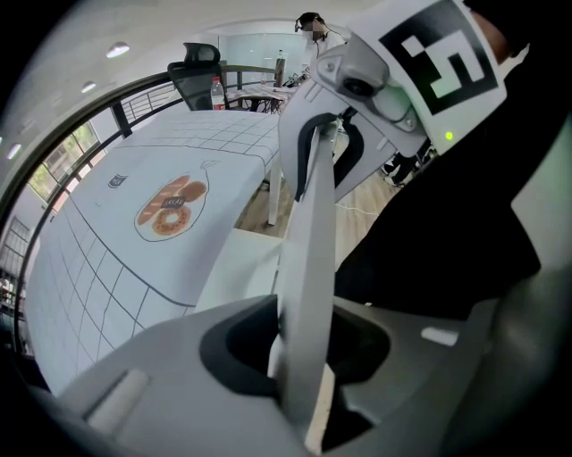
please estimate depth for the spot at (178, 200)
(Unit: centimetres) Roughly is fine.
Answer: About 19 cm from the camera.
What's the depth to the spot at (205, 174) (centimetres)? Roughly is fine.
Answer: 22 cm from the camera.
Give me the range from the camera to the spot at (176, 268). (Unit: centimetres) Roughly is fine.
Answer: The spot at (176, 268) sits about 14 cm away.
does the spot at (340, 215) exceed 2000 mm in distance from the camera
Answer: no
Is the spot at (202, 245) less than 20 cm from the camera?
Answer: yes
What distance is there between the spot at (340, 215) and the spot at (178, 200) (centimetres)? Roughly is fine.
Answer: Around 123 cm, point to point.
